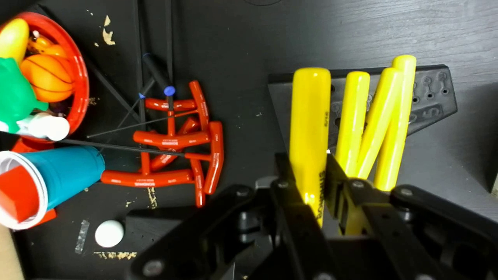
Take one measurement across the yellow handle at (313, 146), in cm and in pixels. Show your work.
Real size ≈ 1.9 cm
Endpoints: (290, 145), (327, 147)
Apparent size = √((327 − 290)² + (147 − 145)²) = 37 px
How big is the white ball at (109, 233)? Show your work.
Real size ≈ 4.0 cm
Endpoints: (100, 224), (118, 243)
Apparent size = √((118 − 100)² + (243 − 224)²) = 26 px
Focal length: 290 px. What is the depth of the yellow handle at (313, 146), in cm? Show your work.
Depth = focal length × real size ÷ apparent size = 290 × 1.9 ÷ 37 = 14.9 cm
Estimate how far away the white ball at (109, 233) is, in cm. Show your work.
Depth = focal length × real size ÷ apparent size = 290 × 4.0 ÷ 26 = 44.6 cm
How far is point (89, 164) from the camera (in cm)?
41.7
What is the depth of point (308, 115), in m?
0.145
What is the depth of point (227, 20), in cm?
36.3
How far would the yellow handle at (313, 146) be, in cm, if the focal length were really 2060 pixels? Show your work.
Depth = focal length × real size ÷ apparent size = 2060 × 1.9 ÷ 37 = 105.8 cm
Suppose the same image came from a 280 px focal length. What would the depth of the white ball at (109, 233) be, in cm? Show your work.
Depth = focal length × real size ÷ apparent size = 280 × 4.0 ÷ 26 = 43.1 cm
